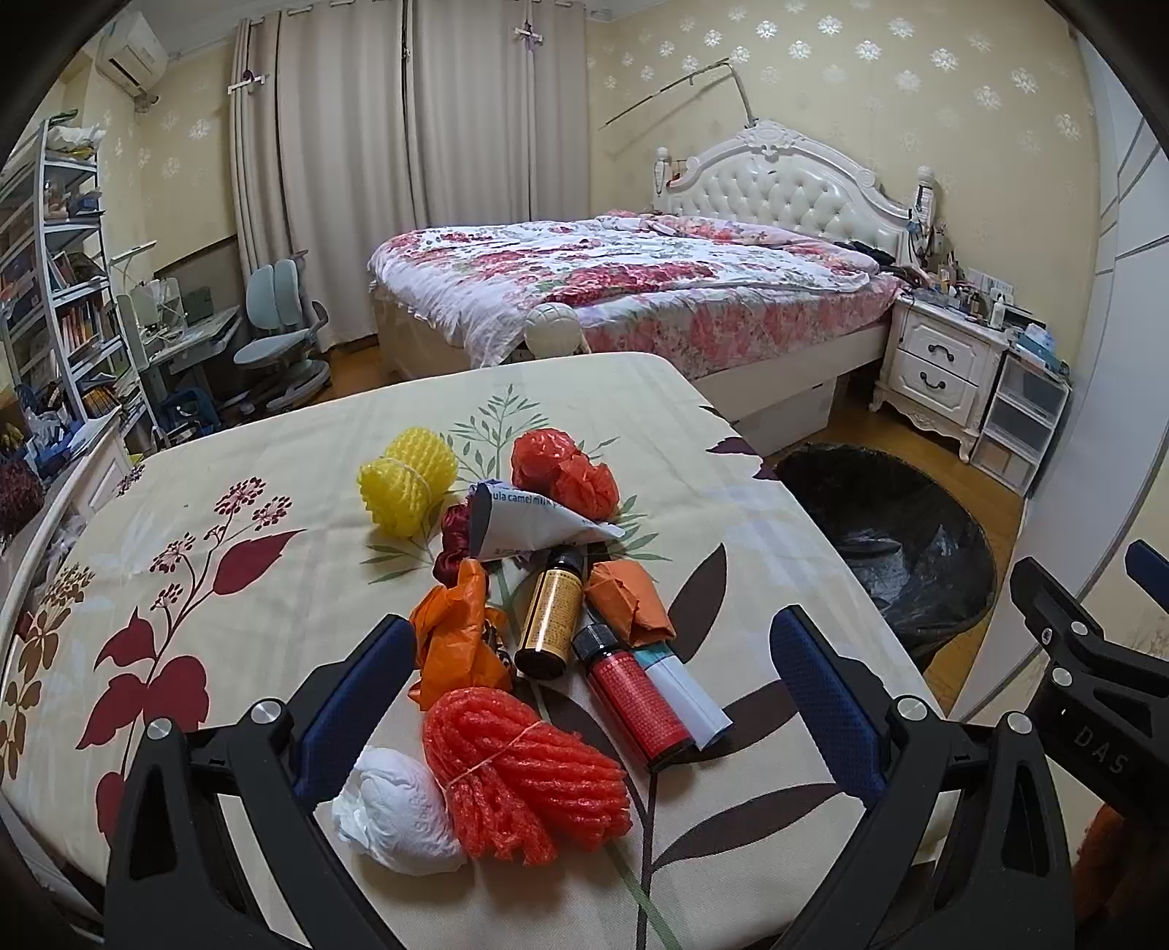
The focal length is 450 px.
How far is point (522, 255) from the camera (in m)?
1.182
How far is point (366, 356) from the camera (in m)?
2.491
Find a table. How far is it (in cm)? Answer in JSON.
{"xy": [256, 454], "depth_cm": 37.6}
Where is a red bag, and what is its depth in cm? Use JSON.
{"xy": [563, 468], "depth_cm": 25.9}
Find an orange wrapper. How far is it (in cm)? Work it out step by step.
Position in the image: (629, 600)
Edges: (602, 616), (656, 590)
Apparent size = sqrt((656 - 602)**2 + (616 - 590)**2) = 60 px
True size ~ 2.9 cm
Distance from the camera = focal length * true size / apparent size = 450 * 2.9 / 60 = 21.8 cm
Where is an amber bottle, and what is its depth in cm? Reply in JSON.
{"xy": [552, 614], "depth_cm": 19.9}
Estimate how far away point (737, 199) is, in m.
2.156
